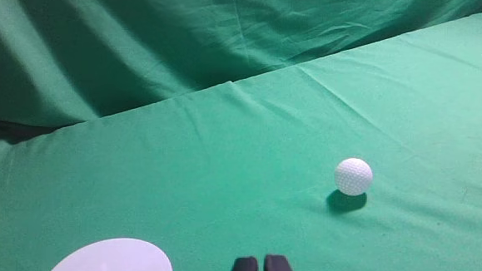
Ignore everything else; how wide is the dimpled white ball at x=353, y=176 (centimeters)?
approx. 4 cm
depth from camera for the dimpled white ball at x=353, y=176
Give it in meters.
approx. 0.42 m
